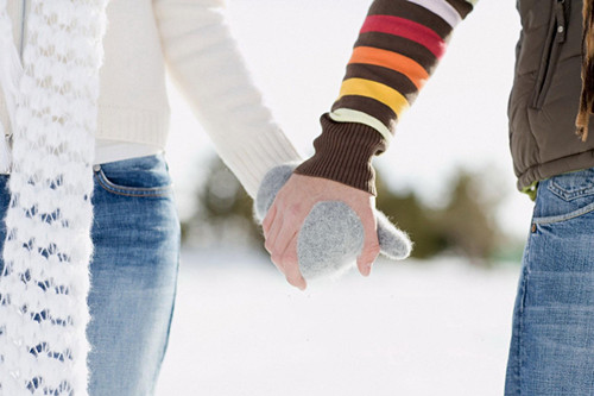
Query: Where along the depth axis is the brown knit cuff at pixel <345, 154>, counting from the camera? Answer in a sentence.
Result: It's 1242 mm away.
Query: Where along the depth axis is pixel <44, 327>, counting from the camera? Answer in a sentence.
Result: It's 1112 mm away.
Query: Where along the depth axis is pixel <149, 149>, counting from the camera? Answer in a sentence.
Result: It's 1268 mm away.
